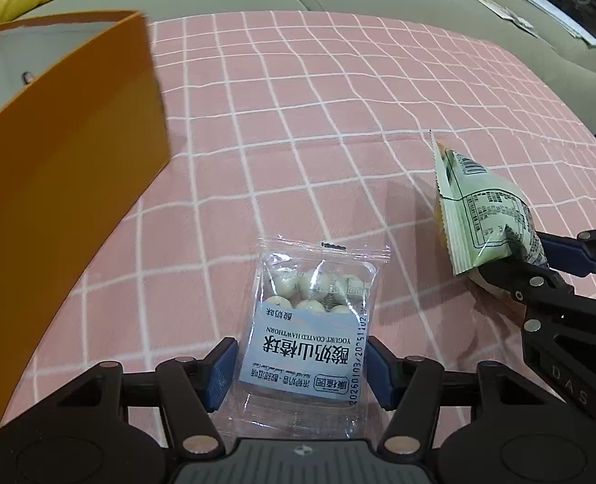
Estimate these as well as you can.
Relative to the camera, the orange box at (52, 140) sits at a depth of 12 cm.
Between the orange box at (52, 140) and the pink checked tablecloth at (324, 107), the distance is 22 cm.
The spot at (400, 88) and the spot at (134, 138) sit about 26 cm from each other.
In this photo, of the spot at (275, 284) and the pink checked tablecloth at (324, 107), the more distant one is the pink checked tablecloth at (324, 107).
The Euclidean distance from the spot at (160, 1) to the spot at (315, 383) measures 59 cm.
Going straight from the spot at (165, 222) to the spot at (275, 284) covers 9 cm.
